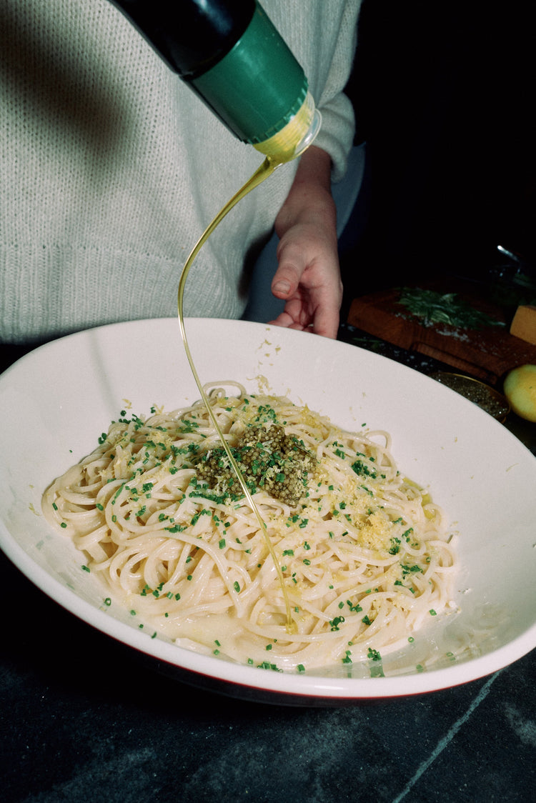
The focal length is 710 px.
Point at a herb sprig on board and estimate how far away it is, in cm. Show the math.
Pixel: (444, 309)
Edges: (399, 297), (503, 325)
Size in the image = √((503 − 399)² + (325 − 297)²) = 108 px
Physical size ≈ 11.1 cm
Distance = focal length × physical size ÷ size in the image = 710 × 11.1 ÷ 108 = 73.0 cm
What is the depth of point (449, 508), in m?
0.41
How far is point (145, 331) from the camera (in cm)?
42.7
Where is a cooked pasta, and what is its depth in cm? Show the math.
Pixel: (223, 546)
Edges: (56, 481), (451, 581)
Size in the image = √((451 − 56)² + (581 − 481)²) = 407 px
Physical size ≈ 21.7 cm
Distance = focal length × physical size ÷ size in the image = 710 × 21.7 ÷ 407 = 37.9 cm
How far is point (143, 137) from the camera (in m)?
0.39
